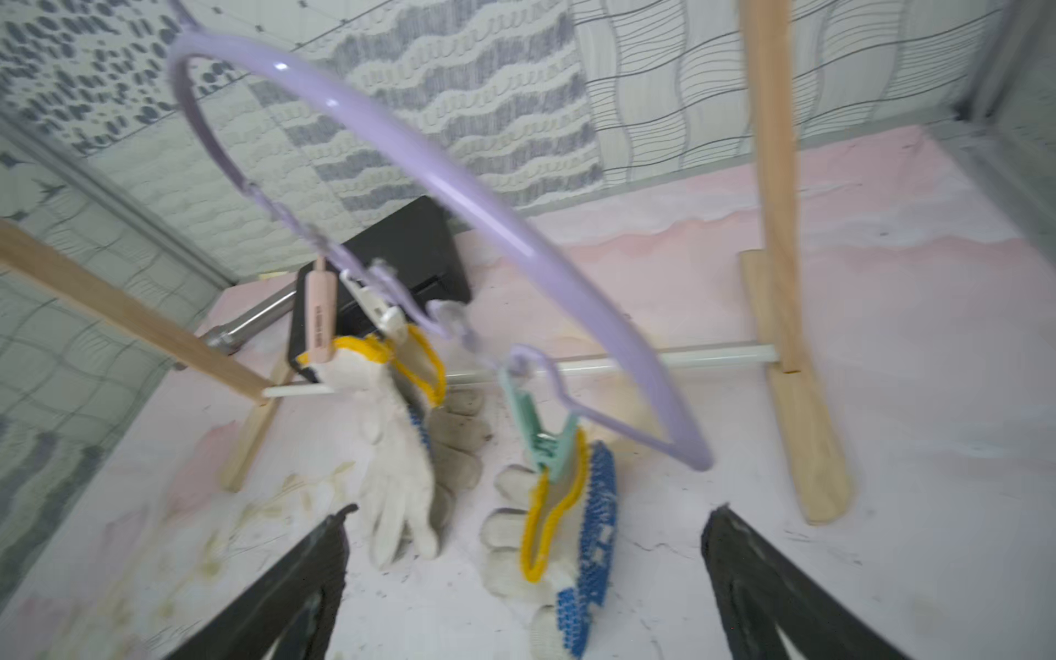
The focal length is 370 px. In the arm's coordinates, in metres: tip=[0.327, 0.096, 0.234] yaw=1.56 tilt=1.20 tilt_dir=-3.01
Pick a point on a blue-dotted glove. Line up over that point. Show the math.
Blue-dotted glove: pixel (594, 515)
Going straight down, the gripper lands at: (632, 615)
Error right in the image ≈ -0.011 m
Error up in the image ≈ 0.047 m
Image right, in the arm's axes = (cos(yaw), sin(yaw)) = (cos(1.56), sin(1.56)) = (0.011, 1.000)
Image up, in the arm's axes = (-sin(yaw), cos(yaw)) = (-1.000, 0.011)
Move = error right × image right + error up × image up = -0.011 × (0.011, 1.000) + 0.047 × (-1.000, 0.011) = (-0.047, -0.010) m
New position = tip + move = (0.327, 0.096) + (-0.047, -0.010) = (0.280, 0.086) m
Length of the move = √((-0.047)² + (-0.010)²) = 0.048 m
Lined up before the move (within 0.02 m)? 0.048 ≥ 0.02, so no
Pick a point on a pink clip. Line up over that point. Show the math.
Pink clip: pixel (318, 320)
Going straight down, the gripper lands at: (632, 615)
Error right in the image ≈ -0.179 m
Error up in the image ≈ 0.153 m
Image right, in the arm's axes = (cos(yaw), sin(yaw)) = (cos(1.56), sin(1.56)) = (0.011, 1.000)
Image up, in the arm's axes = (-sin(yaw), cos(yaw)) = (-1.000, 0.011)
Move = error right × image right + error up × image up = -0.179 × (0.011, 1.000) + 0.153 × (-1.000, 0.011) = (-0.155, -0.177) m
New position = tip + move = (0.327, 0.096) + (-0.155, -0.177) = (0.172, -0.081) m
Length of the move = √((-0.155)² + (-0.177)²) = 0.235 m
Lined up before the move (within 0.02 m)? 0.235 ≥ 0.02, so no
